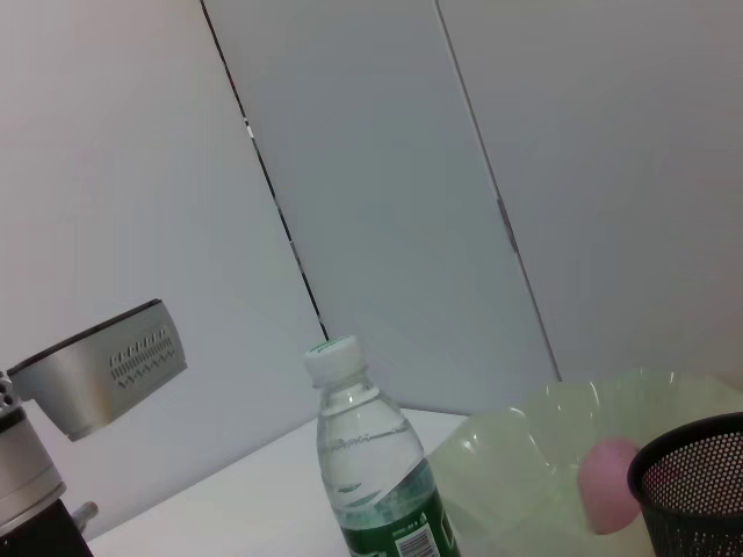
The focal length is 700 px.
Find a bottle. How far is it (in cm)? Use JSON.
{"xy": [377, 465], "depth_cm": 38.2}
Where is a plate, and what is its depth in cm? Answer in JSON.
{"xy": [523, 454], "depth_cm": 52.7}
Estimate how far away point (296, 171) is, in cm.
84.5
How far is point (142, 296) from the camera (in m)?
0.826
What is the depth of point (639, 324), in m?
0.518
